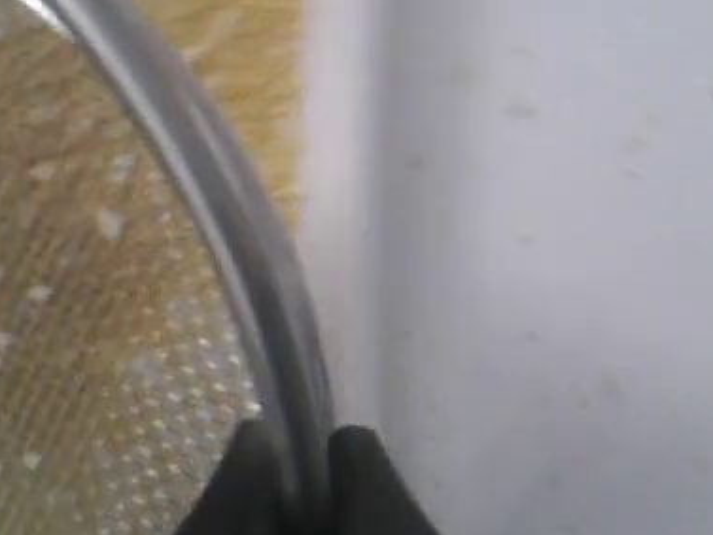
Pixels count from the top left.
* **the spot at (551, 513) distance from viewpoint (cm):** 20
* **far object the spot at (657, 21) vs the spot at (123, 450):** spot at (657, 21)
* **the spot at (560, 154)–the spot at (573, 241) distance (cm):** 2
